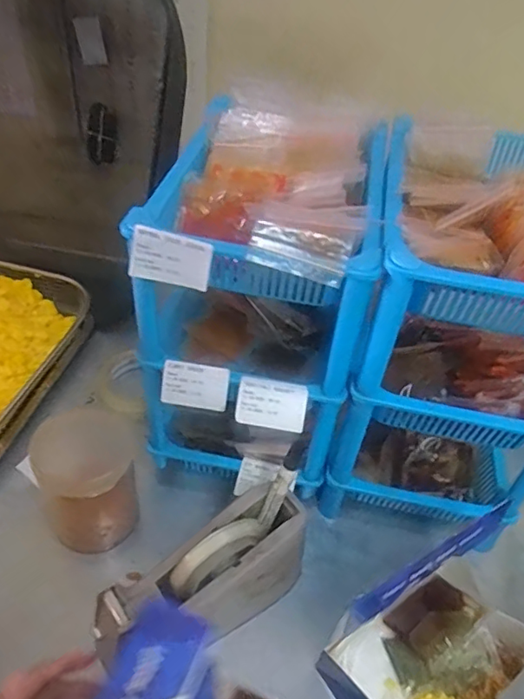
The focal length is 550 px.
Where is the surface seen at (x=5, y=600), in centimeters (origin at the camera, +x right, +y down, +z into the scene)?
(-25.1, 24.6, 53.6)

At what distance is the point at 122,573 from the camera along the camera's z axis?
1.822ft

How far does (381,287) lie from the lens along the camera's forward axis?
0.404 metres

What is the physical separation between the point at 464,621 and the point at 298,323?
32.1 centimetres

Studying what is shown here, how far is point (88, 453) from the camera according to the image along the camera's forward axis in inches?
20.36

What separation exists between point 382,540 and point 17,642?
382 millimetres

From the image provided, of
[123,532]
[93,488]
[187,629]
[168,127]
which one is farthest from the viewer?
[168,127]

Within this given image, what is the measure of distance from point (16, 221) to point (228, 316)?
23.02 inches

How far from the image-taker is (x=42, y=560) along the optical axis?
566 millimetres

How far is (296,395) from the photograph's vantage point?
1.595 feet

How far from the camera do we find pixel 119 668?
358 millimetres

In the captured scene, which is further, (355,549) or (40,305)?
(40,305)

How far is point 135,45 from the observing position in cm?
74.6

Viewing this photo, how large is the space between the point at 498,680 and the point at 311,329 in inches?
14.10

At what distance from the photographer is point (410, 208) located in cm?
46.2

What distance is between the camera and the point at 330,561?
0.601 m

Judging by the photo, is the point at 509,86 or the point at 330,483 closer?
the point at 330,483

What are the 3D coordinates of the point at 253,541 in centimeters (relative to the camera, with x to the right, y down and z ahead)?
(-0.7, 17.0, 48.5)

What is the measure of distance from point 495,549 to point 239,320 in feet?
1.262

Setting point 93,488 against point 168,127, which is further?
point 168,127

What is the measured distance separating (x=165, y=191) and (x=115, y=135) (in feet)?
1.422

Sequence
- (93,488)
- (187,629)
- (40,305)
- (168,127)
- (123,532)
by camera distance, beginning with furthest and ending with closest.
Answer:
(40,305) > (168,127) > (123,532) > (93,488) > (187,629)

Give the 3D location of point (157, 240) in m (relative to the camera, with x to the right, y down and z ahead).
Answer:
(-0.077, -0.081, 0.405)
